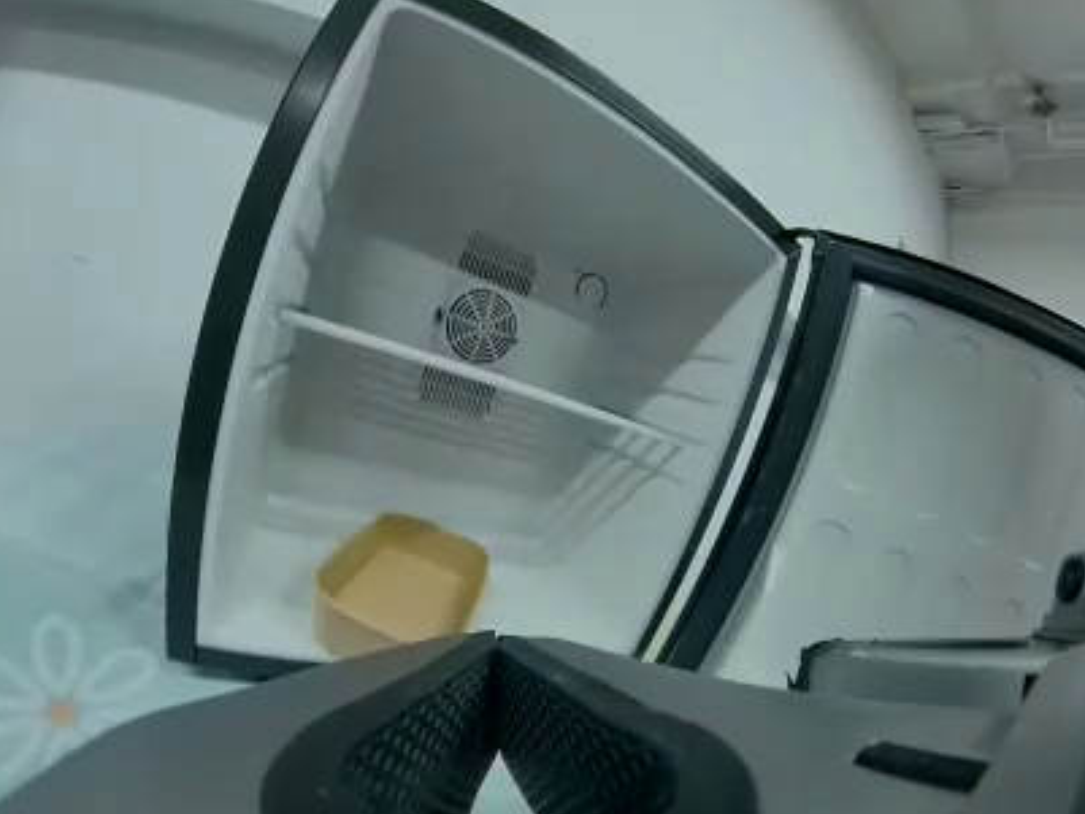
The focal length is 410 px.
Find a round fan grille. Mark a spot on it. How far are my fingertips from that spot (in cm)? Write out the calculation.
Where the fingertips would meet: at (535, 613), depth ≈ 11.0 cm
Round fan grille: at (480, 320), depth ≈ 44.1 cm
Forward = object depth − fingertip depth = 44.1 − 11.0 = 33.1 cm
Right of the fingertips ≈ -3.8 cm
Down from the fingertips ≈ -17.0 cm
Straight-line distance = √(forward² + right² + down²) = √(33.1² + (-3.8)² + (-17.0)²) = 37.4 cm
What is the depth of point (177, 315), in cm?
56.4
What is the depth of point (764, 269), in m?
0.334
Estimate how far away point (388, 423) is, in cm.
43.7
